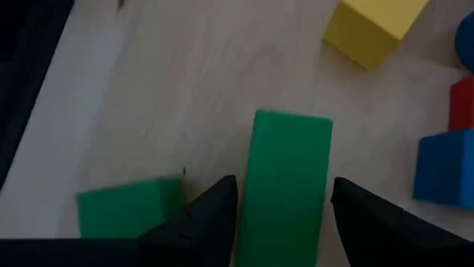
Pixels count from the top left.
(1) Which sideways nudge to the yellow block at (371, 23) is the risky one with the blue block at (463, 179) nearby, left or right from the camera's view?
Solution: Right
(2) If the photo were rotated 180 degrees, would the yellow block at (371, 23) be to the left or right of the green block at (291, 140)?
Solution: Left
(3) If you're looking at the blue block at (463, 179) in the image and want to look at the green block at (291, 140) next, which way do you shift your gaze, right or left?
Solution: Left
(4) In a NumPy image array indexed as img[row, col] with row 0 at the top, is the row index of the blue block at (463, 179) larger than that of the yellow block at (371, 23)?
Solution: Yes
